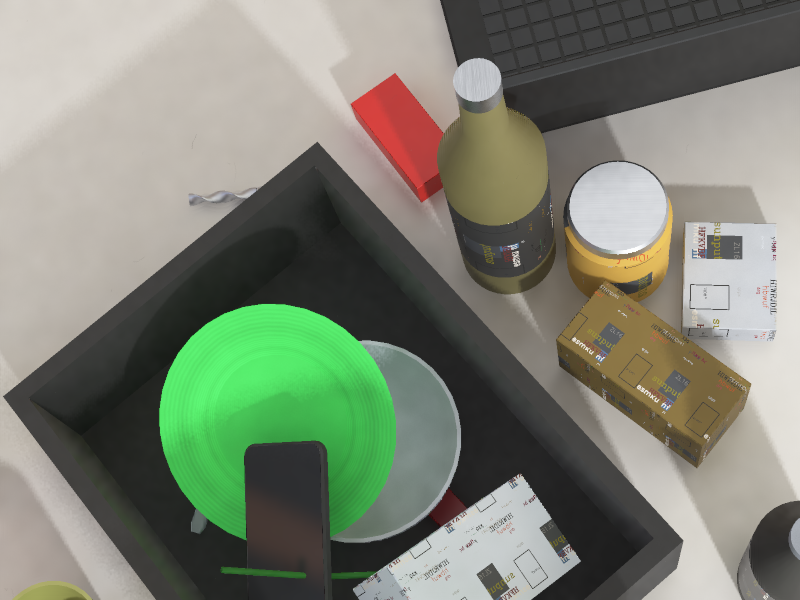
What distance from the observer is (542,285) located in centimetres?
121.1

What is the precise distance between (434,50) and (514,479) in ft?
1.362

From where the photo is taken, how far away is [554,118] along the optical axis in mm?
1205

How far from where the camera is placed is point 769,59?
1183mm

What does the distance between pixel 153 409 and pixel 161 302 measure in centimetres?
11.9

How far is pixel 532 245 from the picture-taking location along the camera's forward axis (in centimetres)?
113.0

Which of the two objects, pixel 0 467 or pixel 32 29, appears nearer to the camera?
pixel 0 467

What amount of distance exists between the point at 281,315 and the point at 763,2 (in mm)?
493

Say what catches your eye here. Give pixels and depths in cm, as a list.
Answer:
- jar (618,229): 109.5 cm

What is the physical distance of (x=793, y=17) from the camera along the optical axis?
1.053m

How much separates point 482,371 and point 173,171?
33.2cm

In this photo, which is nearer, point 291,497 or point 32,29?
point 291,497

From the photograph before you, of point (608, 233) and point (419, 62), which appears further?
point (419, 62)

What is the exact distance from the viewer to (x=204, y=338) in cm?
110.0

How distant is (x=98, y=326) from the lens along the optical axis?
44.12 inches

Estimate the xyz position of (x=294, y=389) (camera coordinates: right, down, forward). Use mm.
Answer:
(-77, 65, 1100)

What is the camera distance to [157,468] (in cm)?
120.2

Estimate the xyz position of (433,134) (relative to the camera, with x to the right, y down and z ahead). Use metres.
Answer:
(0.027, -0.135, 1.234)
